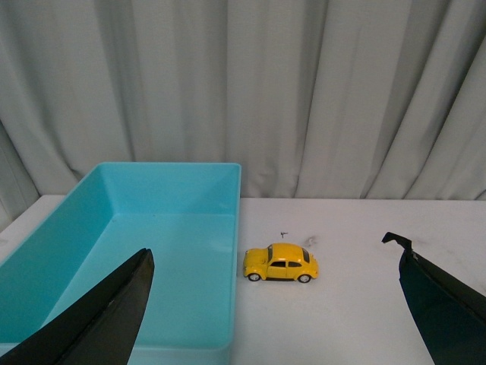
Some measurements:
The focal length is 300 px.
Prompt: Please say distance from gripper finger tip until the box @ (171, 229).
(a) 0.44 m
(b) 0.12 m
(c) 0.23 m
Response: a

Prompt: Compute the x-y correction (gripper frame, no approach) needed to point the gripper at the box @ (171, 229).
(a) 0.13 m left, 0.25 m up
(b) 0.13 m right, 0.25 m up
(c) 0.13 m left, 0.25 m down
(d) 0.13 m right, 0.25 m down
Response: c

